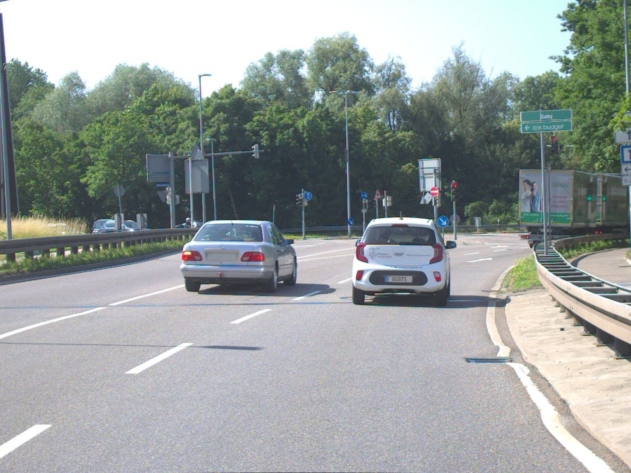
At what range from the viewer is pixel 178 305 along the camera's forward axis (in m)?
22.0

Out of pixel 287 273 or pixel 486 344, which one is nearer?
pixel 486 344

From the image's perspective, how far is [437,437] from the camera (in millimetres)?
9371

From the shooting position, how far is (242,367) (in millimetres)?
13265

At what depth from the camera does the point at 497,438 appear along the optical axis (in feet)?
30.4

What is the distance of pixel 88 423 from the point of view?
970cm

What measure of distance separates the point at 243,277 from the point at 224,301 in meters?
1.79

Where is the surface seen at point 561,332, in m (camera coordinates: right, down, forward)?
(2.97, 1.15, 16.38)

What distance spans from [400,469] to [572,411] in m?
2.62

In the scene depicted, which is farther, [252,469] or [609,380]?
[609,380]

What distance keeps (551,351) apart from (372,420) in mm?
4958

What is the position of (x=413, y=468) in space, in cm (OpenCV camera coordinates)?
(58, 138, 813)

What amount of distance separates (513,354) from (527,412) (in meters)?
4.21

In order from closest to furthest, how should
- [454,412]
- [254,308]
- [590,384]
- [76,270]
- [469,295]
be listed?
[454,412]
[590,384]
[254,308]
[469,295]
[76,270]

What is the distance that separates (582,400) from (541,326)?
686 cm

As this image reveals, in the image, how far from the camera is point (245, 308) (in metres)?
21.5

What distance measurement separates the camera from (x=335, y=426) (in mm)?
9717

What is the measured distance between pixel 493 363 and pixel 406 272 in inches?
314

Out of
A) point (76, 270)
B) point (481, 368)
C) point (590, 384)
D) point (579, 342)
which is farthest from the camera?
point (76, 270)

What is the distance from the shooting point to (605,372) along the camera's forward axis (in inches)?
476

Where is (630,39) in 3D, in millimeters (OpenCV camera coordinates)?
(10770, -6700, 46348)

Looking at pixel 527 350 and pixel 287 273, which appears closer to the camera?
pixel 527 350

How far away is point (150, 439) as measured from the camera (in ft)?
29.6
